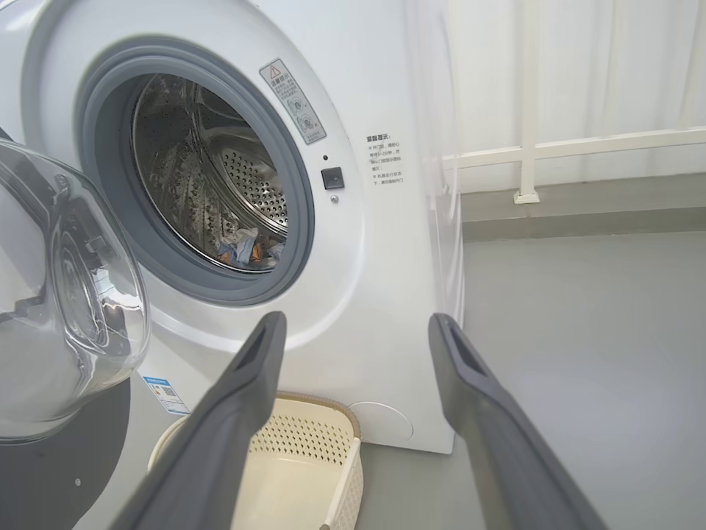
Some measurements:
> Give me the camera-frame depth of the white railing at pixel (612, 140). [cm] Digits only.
93.4
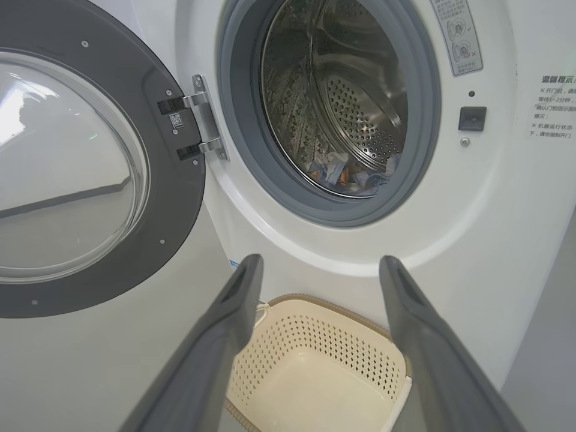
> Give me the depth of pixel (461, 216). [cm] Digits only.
30.0
